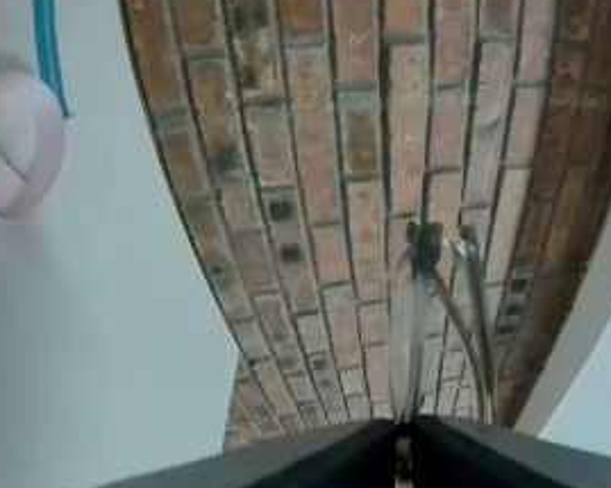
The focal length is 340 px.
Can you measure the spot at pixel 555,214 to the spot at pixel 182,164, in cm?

roughly 60.2 centimetres

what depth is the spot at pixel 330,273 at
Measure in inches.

roughly 22.7 inches

